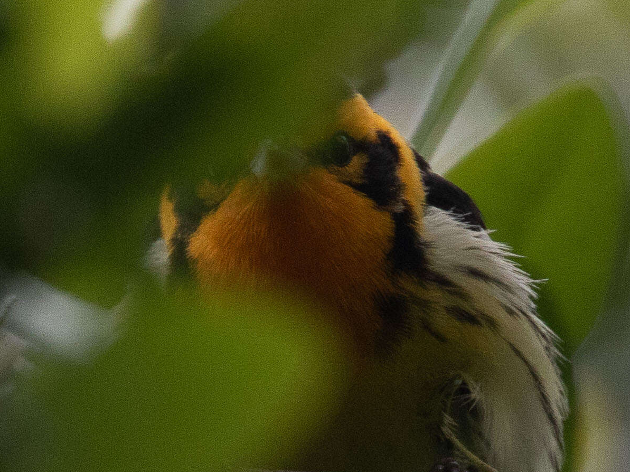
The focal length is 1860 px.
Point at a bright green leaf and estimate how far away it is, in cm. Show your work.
Location: (558, 199)
Opposite edges: (543, 101), (577, 347)
Apparent size = sqrt((577 - 543)**2 + (347 - 101)**2) = 248 px
Real size ~ 3.9 cm
Depth = focal length * real size / apparent size = 1860 * 3.9 / 248 = 29.2 cm
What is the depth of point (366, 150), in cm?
37.0
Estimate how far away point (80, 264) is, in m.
0.200
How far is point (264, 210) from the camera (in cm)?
33.8
